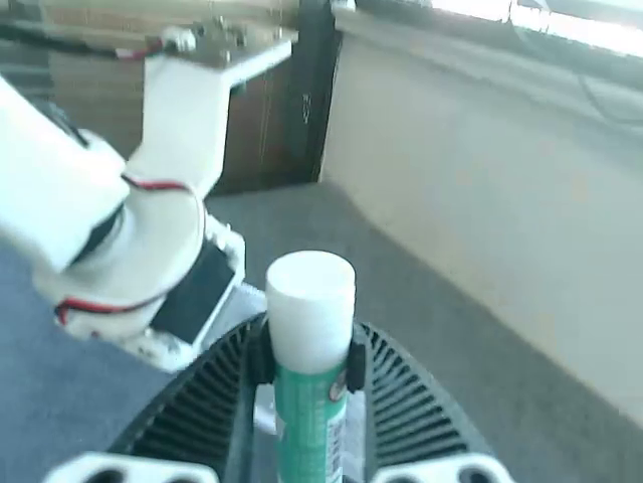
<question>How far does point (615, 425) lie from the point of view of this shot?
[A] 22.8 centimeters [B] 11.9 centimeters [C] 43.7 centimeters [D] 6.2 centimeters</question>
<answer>C</answer>
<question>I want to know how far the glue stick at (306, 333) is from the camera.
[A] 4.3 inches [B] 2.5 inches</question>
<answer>A</answer>
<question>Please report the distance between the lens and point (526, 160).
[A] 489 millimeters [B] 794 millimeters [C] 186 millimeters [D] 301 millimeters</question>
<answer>A</answer>
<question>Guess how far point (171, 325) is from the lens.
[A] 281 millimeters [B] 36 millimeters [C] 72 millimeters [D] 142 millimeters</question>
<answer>D</answer>
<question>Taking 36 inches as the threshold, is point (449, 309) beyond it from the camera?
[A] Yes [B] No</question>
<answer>B</answer>
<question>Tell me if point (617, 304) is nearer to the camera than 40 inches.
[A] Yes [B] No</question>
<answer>A</answer>
